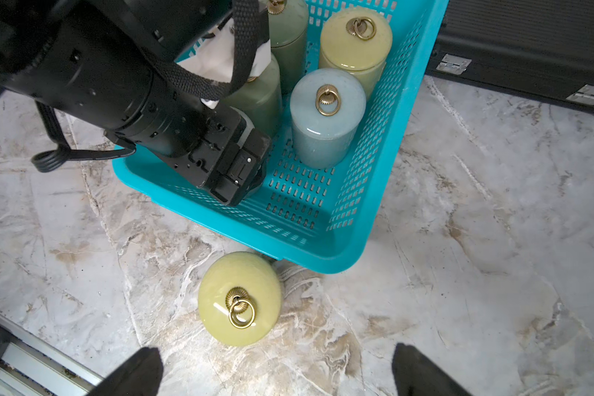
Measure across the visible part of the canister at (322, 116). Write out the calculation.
Real size: about 7.4 cm
Opposite edges: (290, 102), (355, 131)
Size in pixels = sqrt((355 - 290)^2 + (131 - 102)^2) = 71 px
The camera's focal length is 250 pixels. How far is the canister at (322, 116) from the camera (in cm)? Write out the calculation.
Distance from the camera = focal length * real size / size in pixels = 250 * 7.4 / 71 = 26.1 cm
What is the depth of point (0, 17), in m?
0.086
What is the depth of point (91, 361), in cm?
31.7
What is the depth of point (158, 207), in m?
0.352
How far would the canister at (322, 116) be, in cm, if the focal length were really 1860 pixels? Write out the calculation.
Distance from the camera = focal length * real size / size in pixels = 1860 * 7.4 / 71 = 193.9 cm
